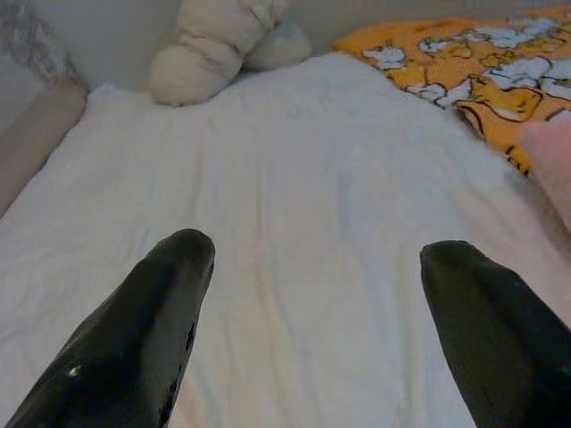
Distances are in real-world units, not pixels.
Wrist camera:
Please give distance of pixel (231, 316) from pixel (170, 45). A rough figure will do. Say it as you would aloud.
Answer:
Seven hundred seventy-one millimetres.
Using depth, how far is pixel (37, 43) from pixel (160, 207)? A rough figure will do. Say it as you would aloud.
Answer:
Six hundred forty-seven millimetres.
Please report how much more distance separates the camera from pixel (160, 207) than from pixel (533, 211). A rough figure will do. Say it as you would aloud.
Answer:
One hundred ten millimetres.
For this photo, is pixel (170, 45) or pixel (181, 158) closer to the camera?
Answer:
Pixel (181, 158).
